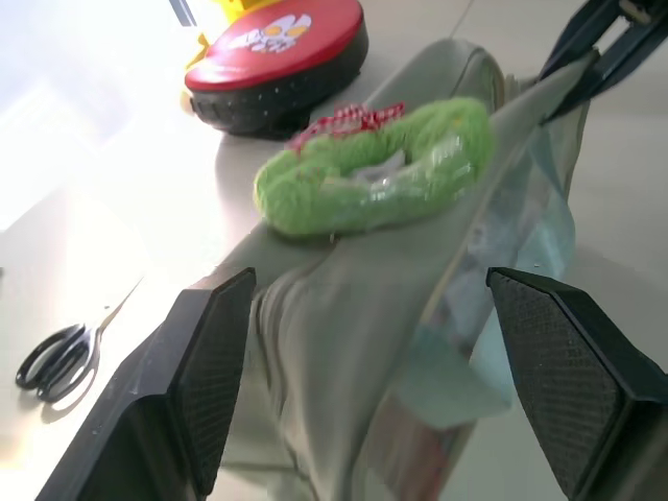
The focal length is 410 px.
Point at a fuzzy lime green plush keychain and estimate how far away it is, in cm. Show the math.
Location: (314, 190)
Edge pixels: (259, 209), (492, 140)
Span in the image = √((492 - 259)² + (209 - 140)²) = 243 px
Actual span ≈ 10.1 cm
Depth = focal length · actual span / span in the image = 410 · 10.1 / 243 = 17.0 cm
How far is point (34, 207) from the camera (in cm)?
50.5
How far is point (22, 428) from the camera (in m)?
0.31
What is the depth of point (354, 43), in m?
0.43
